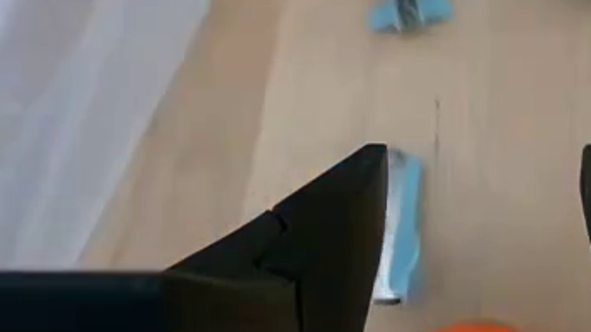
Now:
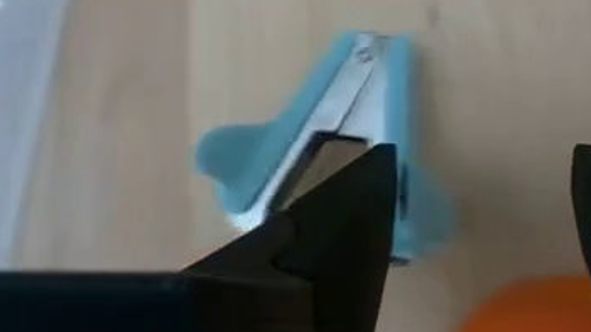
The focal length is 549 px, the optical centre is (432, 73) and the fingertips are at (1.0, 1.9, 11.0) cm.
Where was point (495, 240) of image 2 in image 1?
[461, 297]
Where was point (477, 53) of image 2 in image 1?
[463, 175]
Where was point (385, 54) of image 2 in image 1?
[405, 168]
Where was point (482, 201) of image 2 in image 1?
[455, 270]
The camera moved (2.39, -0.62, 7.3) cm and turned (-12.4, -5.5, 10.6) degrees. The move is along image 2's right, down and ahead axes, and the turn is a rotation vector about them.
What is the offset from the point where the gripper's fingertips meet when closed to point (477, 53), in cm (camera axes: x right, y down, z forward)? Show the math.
Match in image 1: (463, 175)
Lens distortion: small
With the camera's turn undone = (463, 175) rotated by (12.4, 5.5, -10.6) degrees = (523, 44)
Shift in x = 523 - 477 = 46 px
Pixels from centre = 523 - 432 = 91 px
Depth = (focal length * move right - pixels from centre * move ahead) / shift = (549 * 2.39 - 91 * 7.3) / 46 = (1312.11 - 664.3) / 46 = 647.81 / 46 = 14.1 cm
Right of the camera = (x - centre x) * depth / focal length = (477 - 432) * 14.1 / 549 = 1.2 cm
Down from the camera = (y - centre y) * depth / focal length = (53 - 73) * 14.1 / 549 = -0.5 cm
Offset = (right, down, depth) - fingertips = (1.2, -0.5, 14.1) - (1.0, 1.9, 11.0) = (0.2, -2.4, 3.1) cm
Would the fingertips close on that exact spot? no
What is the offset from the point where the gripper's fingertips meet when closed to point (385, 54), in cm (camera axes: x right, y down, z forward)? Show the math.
Match in image 1: (405, 168)
Lens distortion: small
With the camera's turn undone = (405, 168) rotated by (12.4, 5.5, -10.6) degrees = (464, 47)
Shift in x = 464 - 385 = 79 px
Pixels from centre = 464 - 432 = 32 px
Depth = (focal length * move right - pixels from centre * move ahead) / shift = (549 * 2.39 - 32 * 7.3) / 79 = (1312.11 - 233.6) / 79 = 1078.51 / 79 = 13.7 cm
Right of the camera = (x - centre x) * depth / focal length = (385 - 432) * 13.7 / 549 = -1.2 cm
Down from the camera = (y - centre y) * depth / focal length = (54 - 73) * 13.7 / 549 = -0.5 cm
Offset = (right, down, depth) - fingertips = (-1.2, -0.5, 13.7) - (1.0, 1.9, 11.0) = (-2.2, -2.4, 2.7) cm
Would the fingertips close on that exact spot? no
